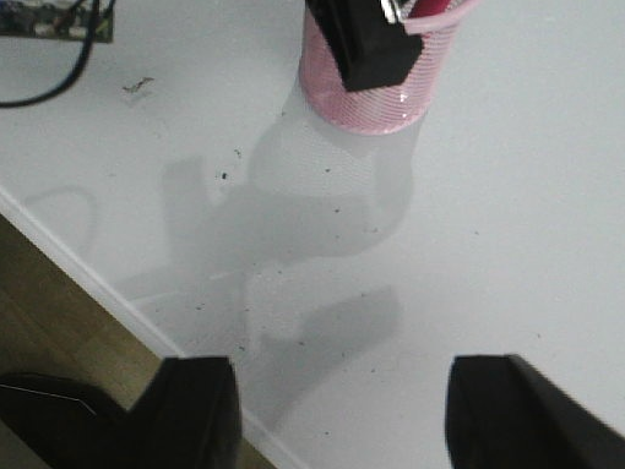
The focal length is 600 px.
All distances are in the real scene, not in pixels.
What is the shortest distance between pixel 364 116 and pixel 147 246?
0.14 metres

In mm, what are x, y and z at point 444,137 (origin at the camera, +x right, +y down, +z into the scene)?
(77, -57, 352)

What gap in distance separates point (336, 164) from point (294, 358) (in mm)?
111

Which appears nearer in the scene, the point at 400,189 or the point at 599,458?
the point at 599,458

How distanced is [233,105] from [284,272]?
0.344 feet

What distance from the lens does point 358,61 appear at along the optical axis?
0.18 metres

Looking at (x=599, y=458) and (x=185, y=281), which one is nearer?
(x=599, y=458)

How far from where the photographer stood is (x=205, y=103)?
1.151 ft

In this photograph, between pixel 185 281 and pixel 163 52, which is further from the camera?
pixel 163 52

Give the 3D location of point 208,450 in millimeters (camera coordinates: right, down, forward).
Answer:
(-16, 33, 94)

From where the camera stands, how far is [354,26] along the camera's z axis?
17.4 cm

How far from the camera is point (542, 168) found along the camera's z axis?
0.35 metres

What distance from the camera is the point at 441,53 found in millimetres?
294

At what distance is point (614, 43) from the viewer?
0.38m

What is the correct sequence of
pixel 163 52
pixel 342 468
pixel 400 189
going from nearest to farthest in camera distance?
1. pixel 342 468
2. pixel 400 189
3. pixel 163 52

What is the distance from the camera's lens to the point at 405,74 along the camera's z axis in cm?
18.8

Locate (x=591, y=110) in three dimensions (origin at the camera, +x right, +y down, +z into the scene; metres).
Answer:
(0.168, -0.075, 0.364)

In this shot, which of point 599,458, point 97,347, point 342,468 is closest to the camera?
point 599,458

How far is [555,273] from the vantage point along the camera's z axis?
0.33m

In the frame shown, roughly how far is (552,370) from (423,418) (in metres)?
0.07

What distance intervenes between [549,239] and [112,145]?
24.8 centimetres

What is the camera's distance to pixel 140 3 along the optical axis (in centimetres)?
37.2

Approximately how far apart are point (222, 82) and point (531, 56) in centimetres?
19.1
